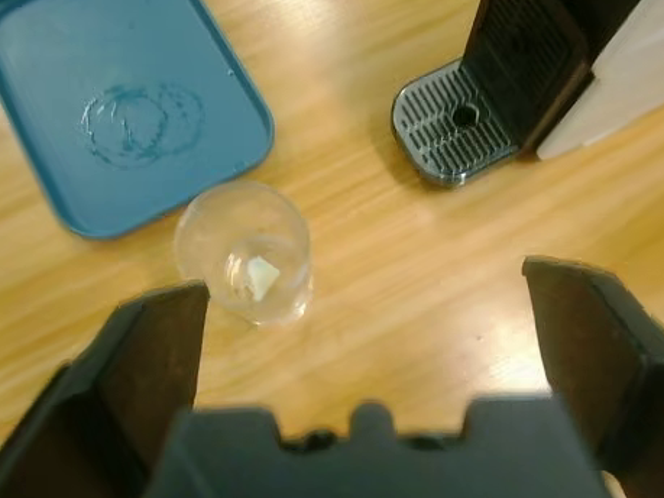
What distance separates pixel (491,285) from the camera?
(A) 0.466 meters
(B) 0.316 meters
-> (B)
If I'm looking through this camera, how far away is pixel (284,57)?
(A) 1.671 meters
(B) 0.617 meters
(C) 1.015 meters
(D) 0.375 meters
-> (D)
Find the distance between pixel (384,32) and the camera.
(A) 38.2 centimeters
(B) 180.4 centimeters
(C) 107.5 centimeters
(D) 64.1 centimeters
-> (A)
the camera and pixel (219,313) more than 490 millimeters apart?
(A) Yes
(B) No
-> (B)
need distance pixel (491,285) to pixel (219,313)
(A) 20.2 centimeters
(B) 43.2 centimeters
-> (A)
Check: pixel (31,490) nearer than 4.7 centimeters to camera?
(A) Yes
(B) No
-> (B)
